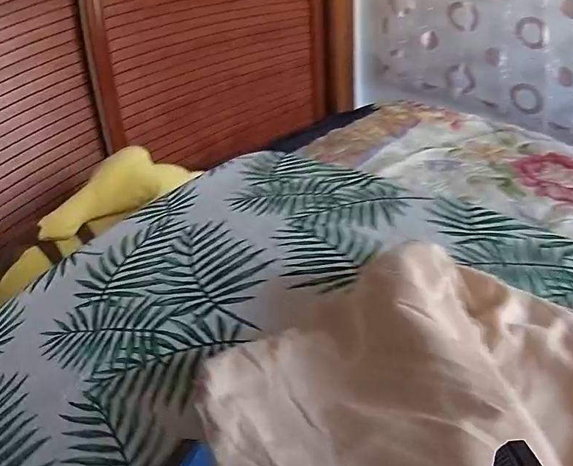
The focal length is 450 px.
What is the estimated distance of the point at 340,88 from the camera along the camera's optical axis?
1385mm

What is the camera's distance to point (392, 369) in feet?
0.58

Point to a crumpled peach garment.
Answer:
(466, 415)

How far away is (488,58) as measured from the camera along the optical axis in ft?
5.86

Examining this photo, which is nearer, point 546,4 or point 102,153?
point 102,153

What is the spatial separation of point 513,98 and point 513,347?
193.6 cm

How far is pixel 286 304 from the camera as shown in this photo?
0.829 ft

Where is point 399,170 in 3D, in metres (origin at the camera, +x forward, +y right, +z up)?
(0.997, 0.247, 0.145)

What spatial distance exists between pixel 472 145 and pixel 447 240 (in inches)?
37.39

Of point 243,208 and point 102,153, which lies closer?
point 243,208

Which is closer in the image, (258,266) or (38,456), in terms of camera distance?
(38,456)

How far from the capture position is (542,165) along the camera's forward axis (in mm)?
1027

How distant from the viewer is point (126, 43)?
0.82 meters

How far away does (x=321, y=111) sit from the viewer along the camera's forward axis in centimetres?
136.7

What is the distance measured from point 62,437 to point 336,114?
122.0cm

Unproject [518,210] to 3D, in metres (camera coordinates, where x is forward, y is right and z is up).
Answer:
(0.838, 0.461, 0.060)

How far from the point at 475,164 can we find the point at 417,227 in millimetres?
831

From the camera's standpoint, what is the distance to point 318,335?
0.676 ft
